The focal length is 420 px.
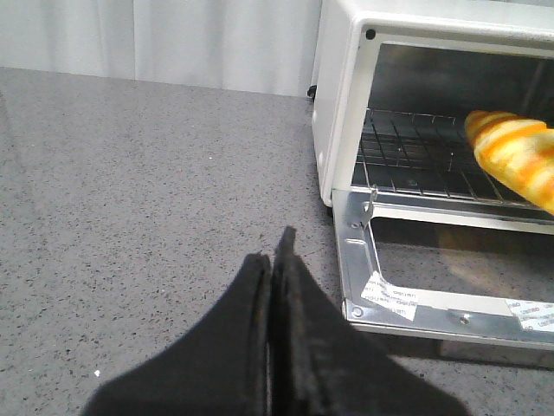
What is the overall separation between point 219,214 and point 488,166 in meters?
0.26

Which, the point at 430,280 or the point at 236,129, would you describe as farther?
the point at 236,129

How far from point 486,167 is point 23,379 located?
15.49 inches

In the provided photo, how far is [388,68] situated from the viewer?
589 mm

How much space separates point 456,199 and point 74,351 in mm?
353

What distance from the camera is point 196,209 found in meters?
0.44

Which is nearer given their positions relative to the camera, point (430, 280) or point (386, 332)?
point (386, 332)

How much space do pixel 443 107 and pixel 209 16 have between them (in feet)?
1.32

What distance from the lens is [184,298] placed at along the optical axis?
13.15 inches

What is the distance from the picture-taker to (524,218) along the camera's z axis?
40.4cm

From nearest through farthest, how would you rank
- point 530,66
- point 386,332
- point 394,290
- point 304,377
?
point 304,377, point 386,332, point 394,290, point 530,66

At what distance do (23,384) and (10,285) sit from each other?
95 millimetres

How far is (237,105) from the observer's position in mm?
704

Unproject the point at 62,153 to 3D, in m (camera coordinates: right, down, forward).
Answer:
(-0.259, -0.042, 0.515)

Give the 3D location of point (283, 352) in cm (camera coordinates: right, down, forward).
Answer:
(0.1, 3.3, 8.7)

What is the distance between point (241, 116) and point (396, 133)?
9.50 inches

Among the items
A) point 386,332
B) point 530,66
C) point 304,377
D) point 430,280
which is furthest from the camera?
point 530,66

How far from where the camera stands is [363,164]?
48.1 cm

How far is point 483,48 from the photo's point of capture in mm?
339

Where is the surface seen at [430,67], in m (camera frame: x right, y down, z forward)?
(0.210, -0.166, 0.586)

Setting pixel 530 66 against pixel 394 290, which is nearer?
pixel 394 290

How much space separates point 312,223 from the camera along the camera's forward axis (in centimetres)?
43.6

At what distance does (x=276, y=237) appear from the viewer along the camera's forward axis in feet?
1.34
